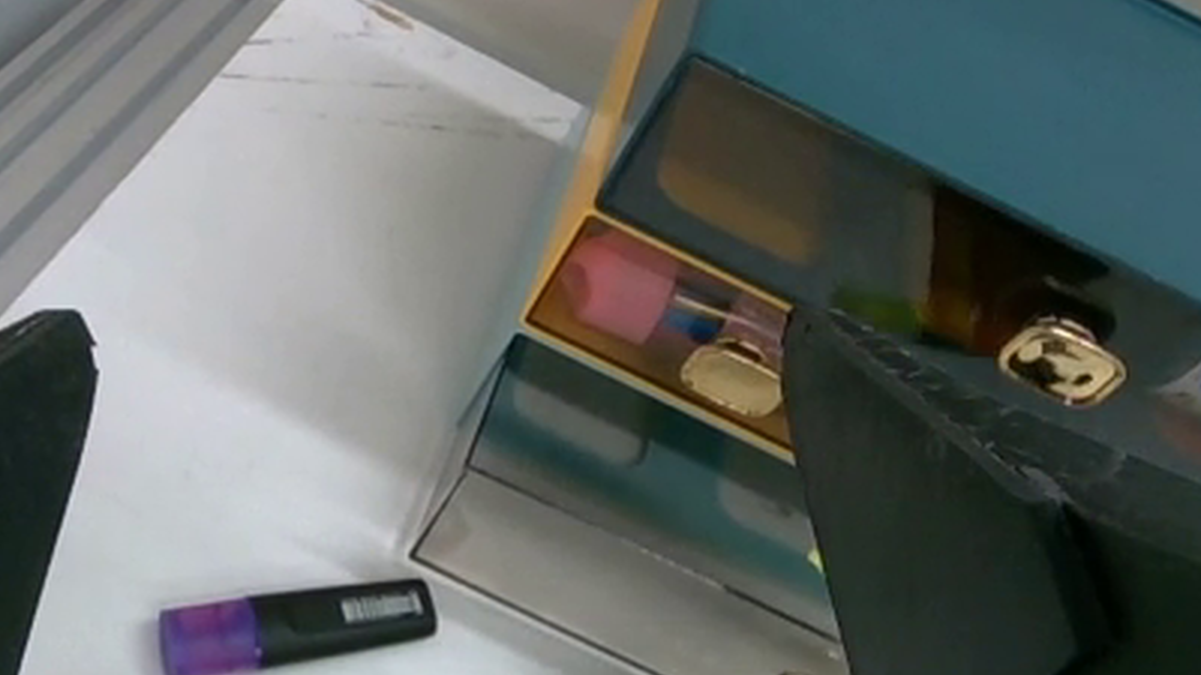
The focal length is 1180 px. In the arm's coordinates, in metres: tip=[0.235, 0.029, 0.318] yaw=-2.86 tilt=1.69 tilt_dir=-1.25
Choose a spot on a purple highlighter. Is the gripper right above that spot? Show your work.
Purple highlighter: pixel (292, 622)
Where the gripper would land: below the picture
Offset right in the picture ~ 0.042 m
Offset up in the picture ~ 0.108 m
Picture right, in the arm's axes = (cos(yaw), sin(yaw)) = (cos(-2.86), sin(-2.86)) = (-0.961, -0.278)
Picture up, in the arm's axes = (-sin(yaw), cos(yaw)) = (0.278, -0.961)
Move = offset right * picture right + offset up * picture up = 0.042 * (-0.961, -0.278) + 0.108 * (0.278, -0.961) = (-0.010, -0.115) m
Goal = tip + move = (0.235, 0.029) + (-0.010, -0.115) = (0.225, -0.086) m
Distance to move = sqrt((-0.010)**2 + (-0.115)**2) = 0.115 m
Lined up (within 0.02 m)? 0.115 >= 0.02, so no
